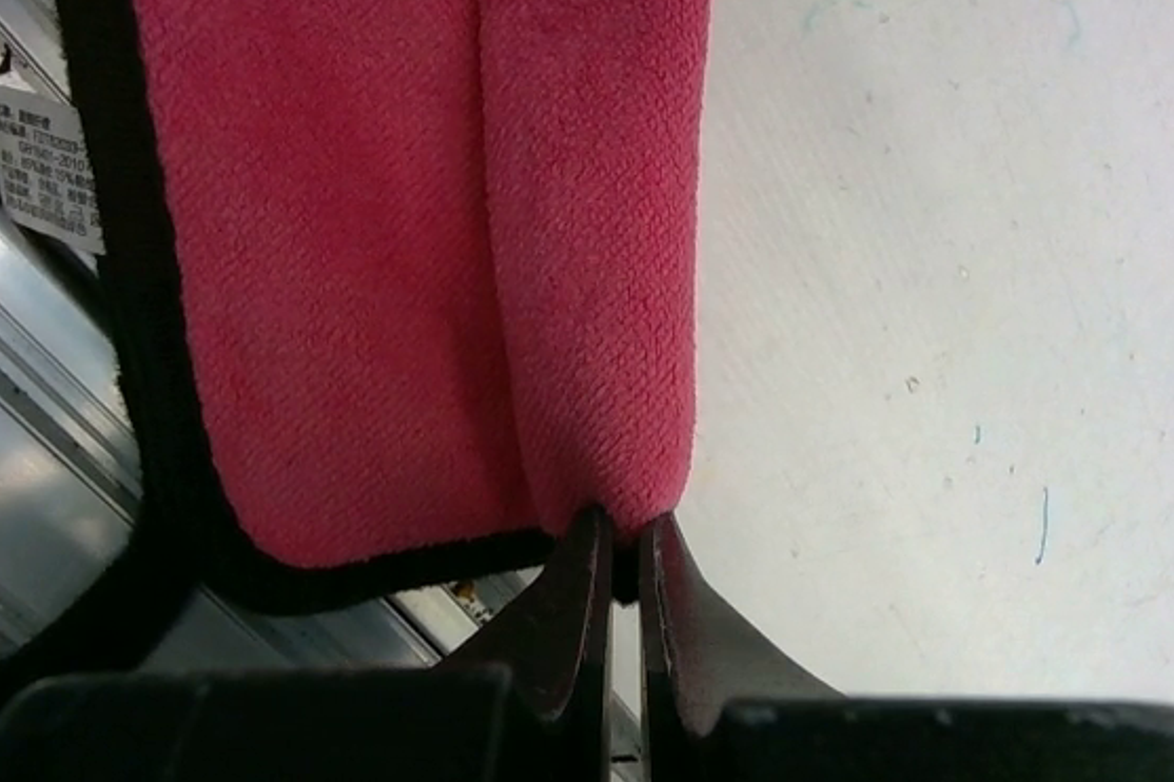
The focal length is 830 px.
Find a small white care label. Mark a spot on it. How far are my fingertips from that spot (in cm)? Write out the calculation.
Where the fingertips would meet: pixel (626, 532), depth ≈ 14.9 cm
Small white care label: pixel (38, 133), depth ≈ 12.9 cm
Forward = object depth - fingertip depth = 12.9 - 14.9 = -2.0 cm
Right of the fingertips ≈ -9.3 cm
Down from the fingertips ≈ -6.5 cm
Distance = sqrt(forward^2 + right^2 + down^2) = sqrt((-2.0)^2 + (-9.3)^2 + (-6.5)^2) = 11.5 cm
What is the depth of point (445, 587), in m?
0.166
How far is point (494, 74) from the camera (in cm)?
13.8
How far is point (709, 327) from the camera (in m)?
0.193
